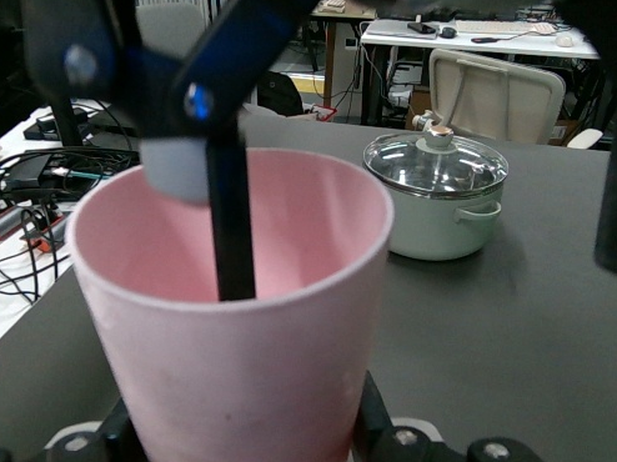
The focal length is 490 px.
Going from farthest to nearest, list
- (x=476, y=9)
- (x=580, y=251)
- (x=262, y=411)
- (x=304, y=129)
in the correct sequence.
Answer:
(x=304, y=129), (x=580, y=251), (x=476, y=9), (x=262, y=411)

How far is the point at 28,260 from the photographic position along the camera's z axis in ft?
2.62

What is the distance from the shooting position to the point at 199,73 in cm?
9.5

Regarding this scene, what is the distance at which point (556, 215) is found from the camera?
96.2 cm

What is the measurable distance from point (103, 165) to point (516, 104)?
117.1cm

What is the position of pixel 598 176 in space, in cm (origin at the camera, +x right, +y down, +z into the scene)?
(64.5, -12.1, 110.1)

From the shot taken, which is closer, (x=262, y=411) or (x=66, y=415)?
(x=262, y=411)

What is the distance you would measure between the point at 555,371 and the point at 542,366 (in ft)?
0.05

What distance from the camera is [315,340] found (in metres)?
0.09

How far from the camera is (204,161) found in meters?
0.10

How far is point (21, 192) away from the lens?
2.976 feet

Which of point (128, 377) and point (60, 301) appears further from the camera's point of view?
point (60, 301)

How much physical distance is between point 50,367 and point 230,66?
653mm

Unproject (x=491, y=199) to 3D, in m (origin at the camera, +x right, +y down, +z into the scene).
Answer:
(0.280, -0.049, 0.756)

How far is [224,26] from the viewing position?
3.67 inches

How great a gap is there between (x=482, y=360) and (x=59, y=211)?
769 millimetres

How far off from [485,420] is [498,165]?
0.41 meters

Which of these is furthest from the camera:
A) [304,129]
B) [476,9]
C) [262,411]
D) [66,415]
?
[304,129]

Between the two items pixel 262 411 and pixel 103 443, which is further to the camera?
pixel 103 443

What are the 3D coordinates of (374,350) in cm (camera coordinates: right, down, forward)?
(8.9, 16.3, 66.5)

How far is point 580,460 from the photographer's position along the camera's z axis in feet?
1.78

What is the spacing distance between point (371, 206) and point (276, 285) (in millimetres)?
49

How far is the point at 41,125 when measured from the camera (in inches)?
48.06
